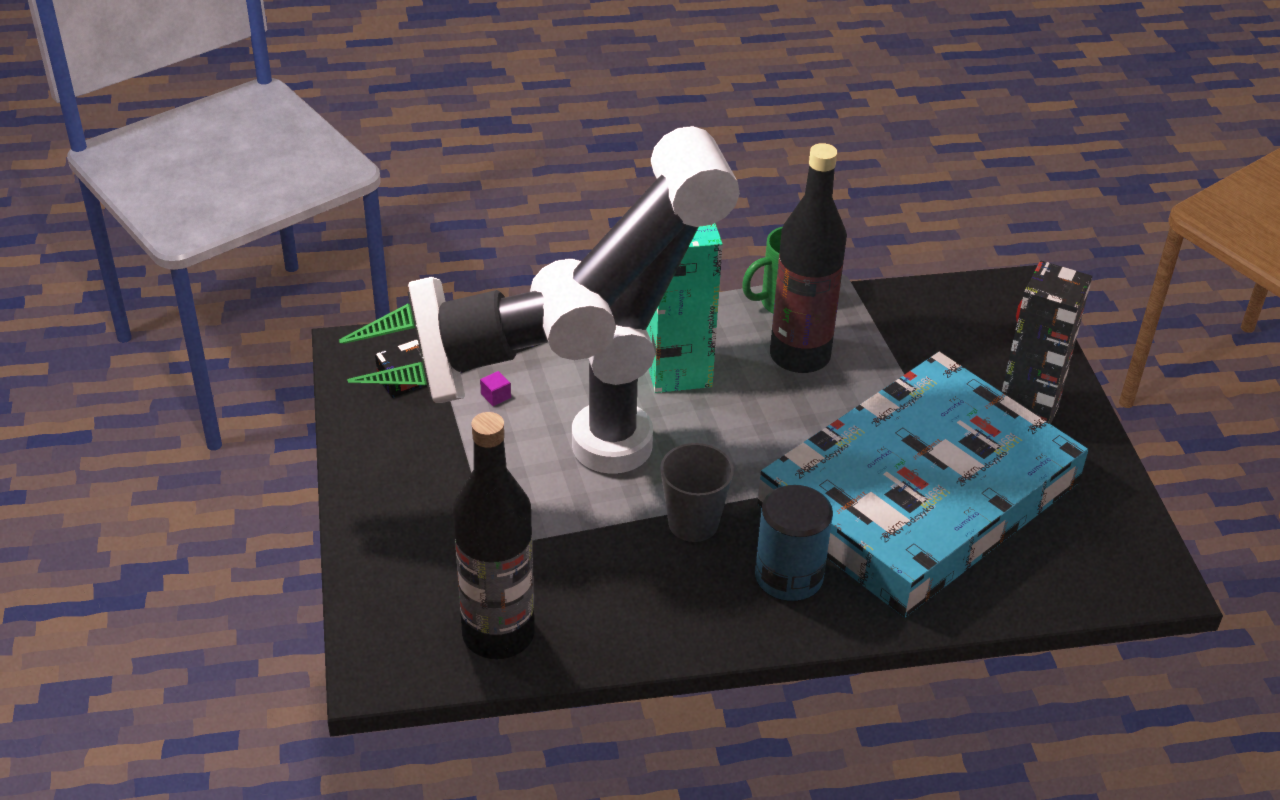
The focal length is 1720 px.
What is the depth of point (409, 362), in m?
2.047
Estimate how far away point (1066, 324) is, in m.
1.916
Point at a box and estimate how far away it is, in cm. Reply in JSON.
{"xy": [1045, 338], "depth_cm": 194.1}
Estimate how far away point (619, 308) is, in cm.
183.9
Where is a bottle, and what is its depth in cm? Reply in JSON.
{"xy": [809, 272], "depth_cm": 200.0}
